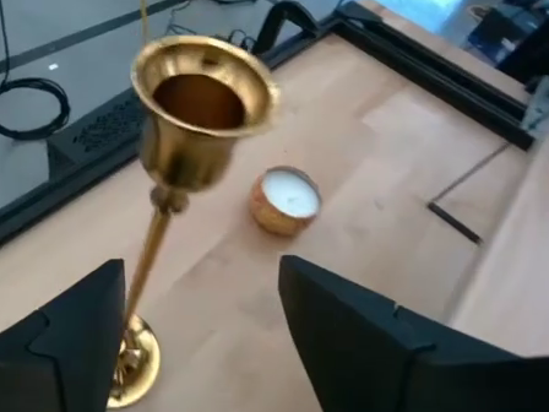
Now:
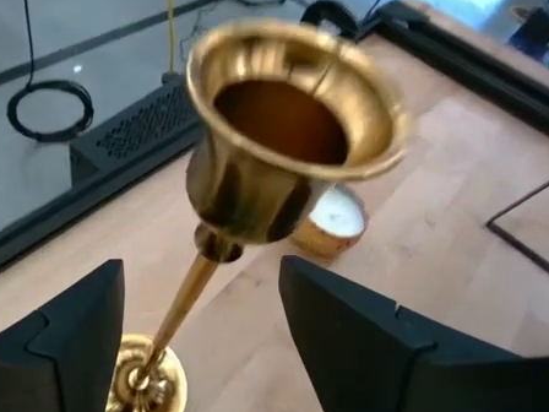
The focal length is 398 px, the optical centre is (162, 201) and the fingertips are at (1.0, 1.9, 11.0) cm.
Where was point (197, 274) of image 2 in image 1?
[154, 231]
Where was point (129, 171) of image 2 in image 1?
[104, 162]
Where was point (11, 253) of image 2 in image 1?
out of view
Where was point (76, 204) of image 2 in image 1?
[55, 192]
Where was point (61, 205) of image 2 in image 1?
[41, 195]
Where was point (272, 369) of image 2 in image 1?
[236, 340]
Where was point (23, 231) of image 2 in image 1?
[6, 218]
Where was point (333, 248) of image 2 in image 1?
[292, 228]
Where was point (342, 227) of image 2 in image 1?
[299, 209]
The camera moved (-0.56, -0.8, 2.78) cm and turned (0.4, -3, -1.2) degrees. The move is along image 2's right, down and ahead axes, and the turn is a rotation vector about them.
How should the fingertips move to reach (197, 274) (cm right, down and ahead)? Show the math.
In image 1: (154, 231)
Lens distortion: small
With the camera's turn undone = (154, 231) rotated by (-0.4, 3, 1.2) degrees = (174, 234)
Shift in y = 234 − 274 = -40 px
Pixels from centre = 234 − 201 = 33 px
Depth = (focal length × move down − pixels from centre × move ahead) ÷ shift = (398 × (-0.8) − 33 × 2.78) ÷ (-40) = (-318.4 − 91.74) ÷ (-40) = -410.14 ÷ (-40) = 10.3 cm
Right of the camera = (x − centre x) × depth ÷ focal length = (197 − 162) × 10.3 ÷ 398 = 0.9 cm
Down from the camera = (y − centre y) × depth ÷ focal length = (274 − 201) × 10.3 ÷ 398 = 1.9 cm
Offset = (right, down, depth) − fingertips = (0.9, 1.9, 10.3) − (1.0, 1.9, 11.0) = (-0.1, 0.0, -0.7) cm
Between the fingers? yes
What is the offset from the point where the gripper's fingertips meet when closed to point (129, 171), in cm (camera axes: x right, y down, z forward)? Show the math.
In image 1: (104, 162)
Lens distortion: small
With the camera's turn undone = (104, 162) rotated by (-0.4, 3, 1.2) degrees = (126, 164)
Shift in y = 164 − 171 = -7 px, too small to triangulate
Depth by eye ≈ 33.1 cm
Right of the camera = (x − centre x) × depth ÷ focal length = (129 − 162) × 33.1 ÷ 398 = -2.7 cm
Down from the camera = (y − centre y) × depth ÷ focal length = (171 − 201) × 33.1 ÷ 398 = -2.5 cm
Offset = (right, down, depth) − fingertips = (-2.7, -2.5, 33.1) − (1.0, 1.9, 11.0) = (-3.7, -4.4, 22.1) cm
Between the fingers? no
